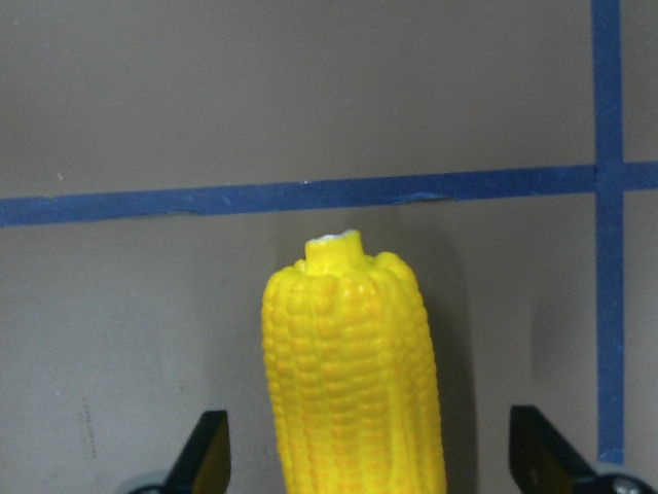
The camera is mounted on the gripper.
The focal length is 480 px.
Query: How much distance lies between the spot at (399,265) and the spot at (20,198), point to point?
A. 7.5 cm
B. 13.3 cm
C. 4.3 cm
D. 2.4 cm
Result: B.
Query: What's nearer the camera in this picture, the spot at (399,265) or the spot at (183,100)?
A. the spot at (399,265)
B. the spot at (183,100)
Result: A.
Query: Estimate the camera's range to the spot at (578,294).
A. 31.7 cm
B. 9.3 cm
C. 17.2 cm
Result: C.
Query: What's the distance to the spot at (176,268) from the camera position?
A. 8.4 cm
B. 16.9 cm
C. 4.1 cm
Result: B.
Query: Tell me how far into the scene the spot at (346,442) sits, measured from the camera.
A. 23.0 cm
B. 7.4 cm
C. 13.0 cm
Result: C.
